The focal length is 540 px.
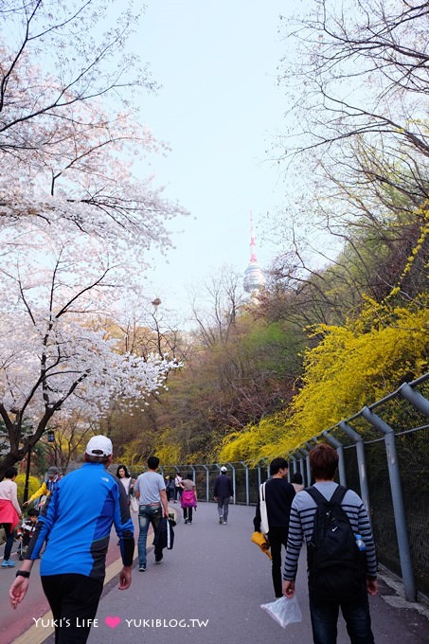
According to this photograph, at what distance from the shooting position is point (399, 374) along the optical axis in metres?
9.41

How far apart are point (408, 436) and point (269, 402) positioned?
23701mm

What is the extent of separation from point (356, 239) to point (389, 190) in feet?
11.8

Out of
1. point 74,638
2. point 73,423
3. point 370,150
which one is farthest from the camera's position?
point 73,423

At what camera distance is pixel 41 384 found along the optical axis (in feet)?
61.4

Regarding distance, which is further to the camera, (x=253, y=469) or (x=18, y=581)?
(x=253, y=469)

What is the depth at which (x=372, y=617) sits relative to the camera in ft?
16.7

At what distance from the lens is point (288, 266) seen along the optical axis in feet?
61.5

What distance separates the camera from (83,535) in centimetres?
338

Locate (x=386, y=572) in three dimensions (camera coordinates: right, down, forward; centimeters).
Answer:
(231, 335, 721)

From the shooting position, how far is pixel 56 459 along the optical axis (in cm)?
5259

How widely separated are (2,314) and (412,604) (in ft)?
53.5

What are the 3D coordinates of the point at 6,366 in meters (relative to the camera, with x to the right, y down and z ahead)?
(-7.44, 1.57, 19.23)

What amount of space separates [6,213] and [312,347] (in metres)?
14.0

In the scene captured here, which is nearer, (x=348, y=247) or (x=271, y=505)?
(x=271, y=505)

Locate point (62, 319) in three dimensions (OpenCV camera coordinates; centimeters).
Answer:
(-514, -8, 1816)

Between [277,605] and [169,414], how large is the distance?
36.7 m

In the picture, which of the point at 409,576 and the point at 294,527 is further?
the point at 409,576

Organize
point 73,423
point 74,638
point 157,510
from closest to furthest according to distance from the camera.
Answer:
point 74,638 → point 157,510 → point 73,423

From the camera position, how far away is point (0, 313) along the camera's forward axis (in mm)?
18406

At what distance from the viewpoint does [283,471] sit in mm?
6680

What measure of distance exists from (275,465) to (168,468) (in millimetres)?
32497

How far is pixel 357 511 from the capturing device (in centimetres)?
341
